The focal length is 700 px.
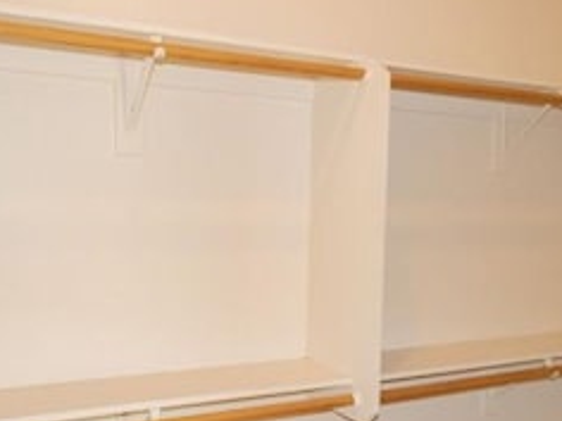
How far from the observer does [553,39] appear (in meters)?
2.83

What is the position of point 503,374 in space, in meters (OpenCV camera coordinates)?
(0.75, 0.56, 2.31)

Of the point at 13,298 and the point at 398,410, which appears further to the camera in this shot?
the point at 398,410

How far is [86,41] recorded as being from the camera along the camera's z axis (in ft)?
5.47

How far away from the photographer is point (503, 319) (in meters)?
2.69

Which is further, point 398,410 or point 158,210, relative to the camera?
point 398,410

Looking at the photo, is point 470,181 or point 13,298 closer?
point 13,298

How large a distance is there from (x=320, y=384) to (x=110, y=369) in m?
0.60

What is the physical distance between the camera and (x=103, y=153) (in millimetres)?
1967

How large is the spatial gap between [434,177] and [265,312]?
809 millimetres

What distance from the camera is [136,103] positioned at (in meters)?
1.98

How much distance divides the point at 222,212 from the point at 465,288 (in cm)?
103

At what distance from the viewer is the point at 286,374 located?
204cm

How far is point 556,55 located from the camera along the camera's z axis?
284 cm

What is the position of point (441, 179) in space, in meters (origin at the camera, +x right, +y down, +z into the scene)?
(0.58, -0.10, 2.53)

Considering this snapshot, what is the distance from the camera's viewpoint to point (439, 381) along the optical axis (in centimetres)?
225

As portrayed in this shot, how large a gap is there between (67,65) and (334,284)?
0.96 meters

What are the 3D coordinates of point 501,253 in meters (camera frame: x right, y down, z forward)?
(0.85, 0.17, 2.68)

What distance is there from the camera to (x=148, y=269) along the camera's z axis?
6.63 feet

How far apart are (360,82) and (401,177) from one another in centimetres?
54

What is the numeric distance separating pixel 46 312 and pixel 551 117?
202 centimetres
